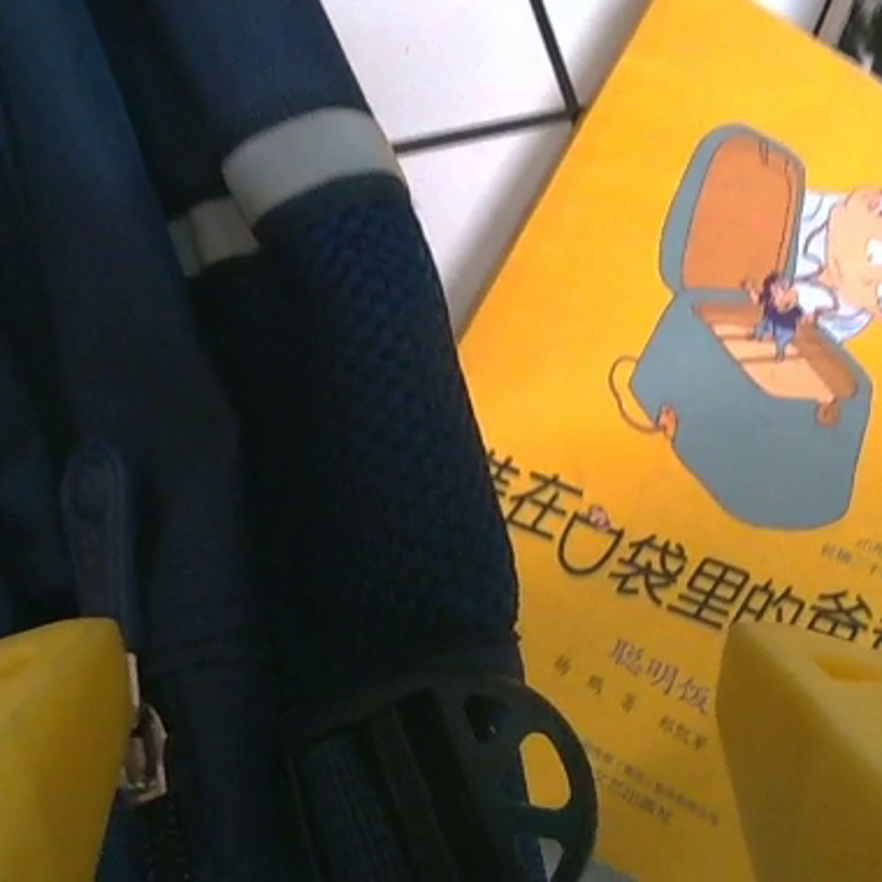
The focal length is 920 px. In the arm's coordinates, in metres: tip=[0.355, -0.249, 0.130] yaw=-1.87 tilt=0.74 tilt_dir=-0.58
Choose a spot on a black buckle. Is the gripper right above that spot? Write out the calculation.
Black buckle: at (474, 778)
Where the gripper would land: (372, 642)
Offset right in the image ≈ 0.009 m
Offset up in the image ≈ -0.014 m
Image right, in the arm's axes = (cos(yaw), sin(yaw)) = (cos(-1.87), sin(-1.87)) = (-0.295, -0.956)
Image up, in the arm's axes = (-sin(yaw), cos(yaw)) = (0.956, -0.295)
Move = offset right × image right + offset up × image up = 0.009 × (-0.295, -0.956) + (-0.014) × (0.956, -0.295) = (-0.016, -0.004) m
New position = tip + move = (0.355, -0.249) + (-0.016, -0.004) = (0.339, -0.253) m
Distance to move = √((-0.016)² + (-0.004)²) = 0.016 m
Lined up (within 0.02 m)? 0.016 < 0.02, so yes
